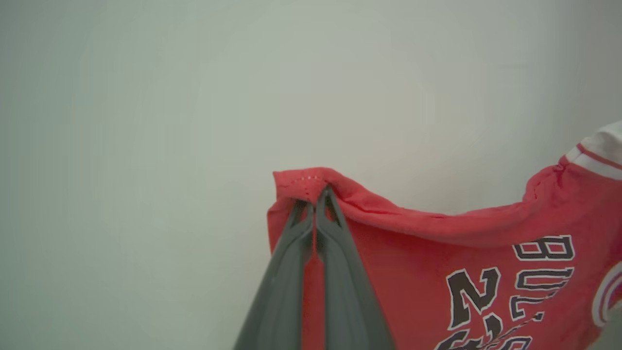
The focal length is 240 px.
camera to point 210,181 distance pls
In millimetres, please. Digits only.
293

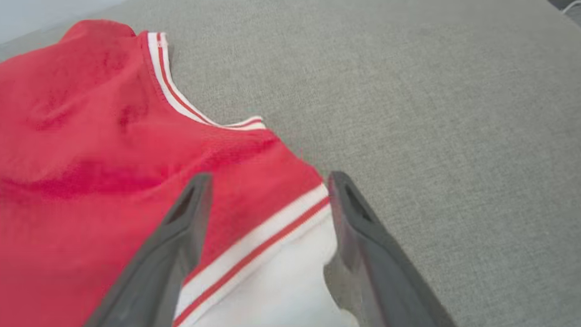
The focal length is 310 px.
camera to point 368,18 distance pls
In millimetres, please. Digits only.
248

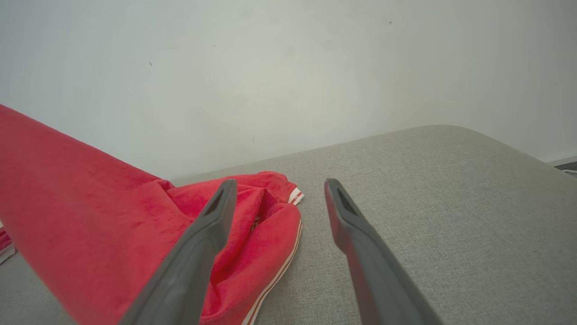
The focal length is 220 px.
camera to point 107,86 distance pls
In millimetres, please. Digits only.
518

